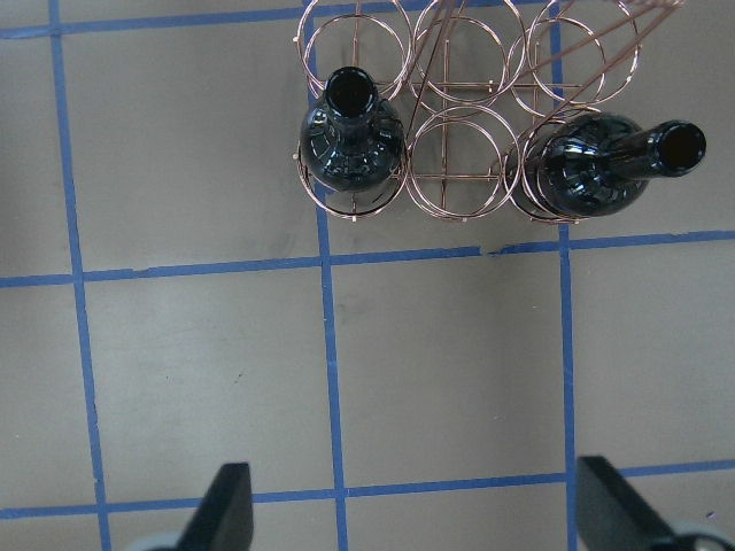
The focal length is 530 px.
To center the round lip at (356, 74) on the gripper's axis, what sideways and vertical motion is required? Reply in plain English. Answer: Go 19 mm left and 149 mm up.
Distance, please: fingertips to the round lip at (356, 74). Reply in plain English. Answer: Estimated at 191 mm.
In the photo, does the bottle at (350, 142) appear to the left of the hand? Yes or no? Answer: Yes
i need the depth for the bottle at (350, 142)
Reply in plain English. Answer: Close to 324 mm.
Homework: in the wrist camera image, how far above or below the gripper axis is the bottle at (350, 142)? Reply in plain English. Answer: That's 124 mm up, gripper frame.
